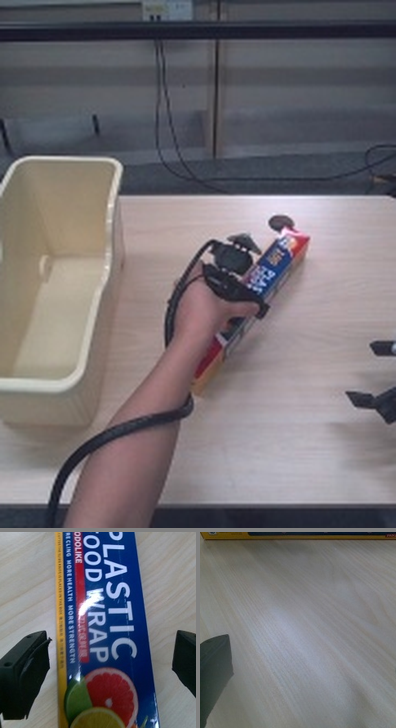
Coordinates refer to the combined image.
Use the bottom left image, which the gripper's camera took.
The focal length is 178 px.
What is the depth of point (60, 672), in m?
0.11
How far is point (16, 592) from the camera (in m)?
0.15
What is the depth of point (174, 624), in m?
0.16
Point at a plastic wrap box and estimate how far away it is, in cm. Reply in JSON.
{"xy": [106, 626], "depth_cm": 12.0}
